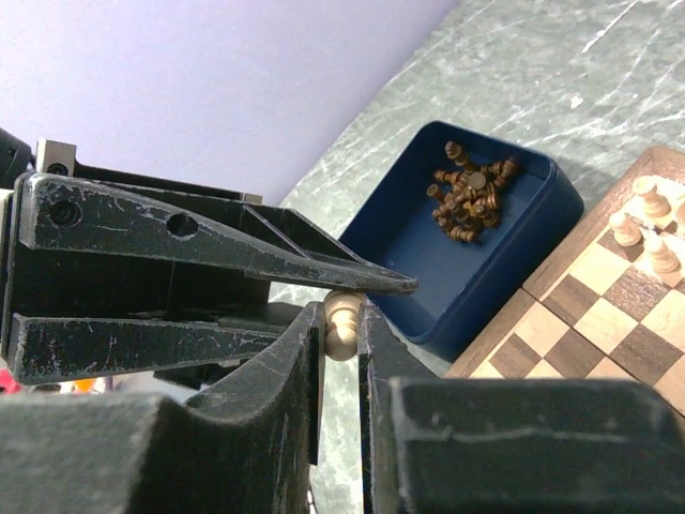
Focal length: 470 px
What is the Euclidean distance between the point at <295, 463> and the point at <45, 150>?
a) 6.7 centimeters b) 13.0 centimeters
b)
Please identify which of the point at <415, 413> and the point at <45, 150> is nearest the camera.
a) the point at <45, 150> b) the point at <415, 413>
b)
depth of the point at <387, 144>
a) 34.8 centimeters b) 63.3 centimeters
b)
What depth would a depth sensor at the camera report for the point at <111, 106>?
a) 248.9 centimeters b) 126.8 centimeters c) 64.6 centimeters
c)
